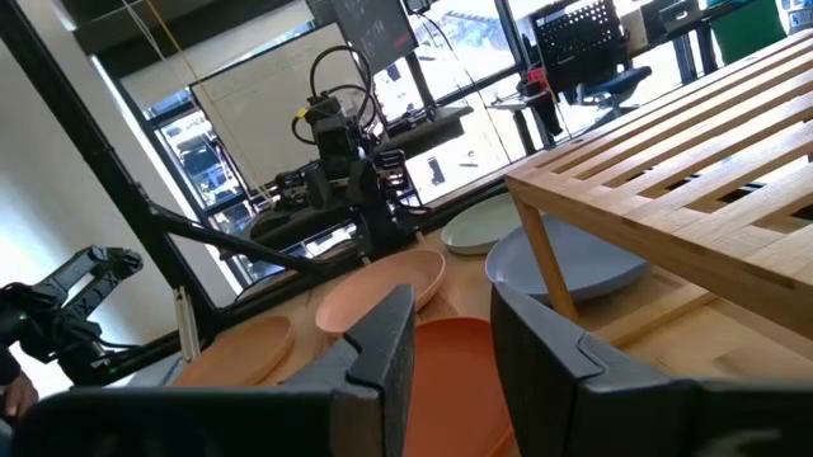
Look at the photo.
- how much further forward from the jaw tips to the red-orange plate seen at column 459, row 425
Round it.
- In the pointing direction, the distance still to close between the jaws and the red-orange plate seen at column 459, row 425 is 16 centimeters.
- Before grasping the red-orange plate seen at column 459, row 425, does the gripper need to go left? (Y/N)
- N.
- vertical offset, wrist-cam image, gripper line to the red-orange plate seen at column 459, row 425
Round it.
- To bring the jaws onto the red-orange plate seen at column 459, row 425 vertically in the wrist view, the gripper should travel 21 centimeters down.
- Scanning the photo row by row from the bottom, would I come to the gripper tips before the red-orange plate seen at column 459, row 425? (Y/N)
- N.
